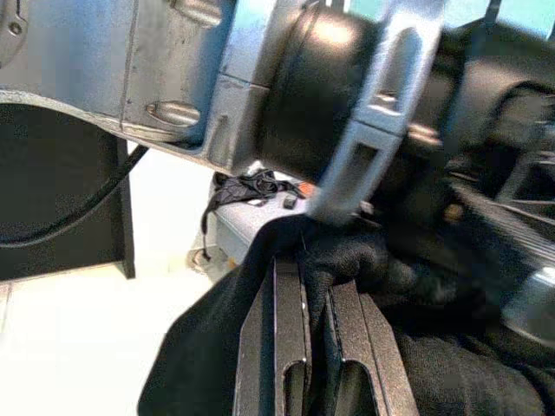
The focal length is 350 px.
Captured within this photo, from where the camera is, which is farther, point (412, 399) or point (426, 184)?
point (426, 184)

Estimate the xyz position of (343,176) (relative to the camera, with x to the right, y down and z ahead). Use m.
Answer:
(0.017, -0.007, 0.089)

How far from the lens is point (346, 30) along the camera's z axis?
3.52 inches

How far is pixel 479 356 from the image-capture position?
9.1 cm

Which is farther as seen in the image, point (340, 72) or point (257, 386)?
point (340, 72)

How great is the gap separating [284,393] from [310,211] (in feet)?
0.156

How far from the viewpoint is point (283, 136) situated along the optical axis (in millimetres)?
96

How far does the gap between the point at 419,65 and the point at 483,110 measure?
21 mm

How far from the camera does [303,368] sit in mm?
64

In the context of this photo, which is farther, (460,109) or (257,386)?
(460,109)

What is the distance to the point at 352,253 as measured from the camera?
8.9 centimetres

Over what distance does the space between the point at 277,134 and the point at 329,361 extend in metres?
0.057

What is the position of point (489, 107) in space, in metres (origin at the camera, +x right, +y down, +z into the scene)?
(0.051, -0.024, 0.084)

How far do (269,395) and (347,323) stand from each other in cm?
2.2

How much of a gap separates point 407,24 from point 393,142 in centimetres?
2.7

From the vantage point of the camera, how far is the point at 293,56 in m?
0.087

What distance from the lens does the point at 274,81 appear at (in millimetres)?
90

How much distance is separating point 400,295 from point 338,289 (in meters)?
0.029

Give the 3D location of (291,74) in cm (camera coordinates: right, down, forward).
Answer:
(0.4, -3.3, 8.8)

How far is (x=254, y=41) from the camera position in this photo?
82 mm

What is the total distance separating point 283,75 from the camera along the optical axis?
0.089 meters
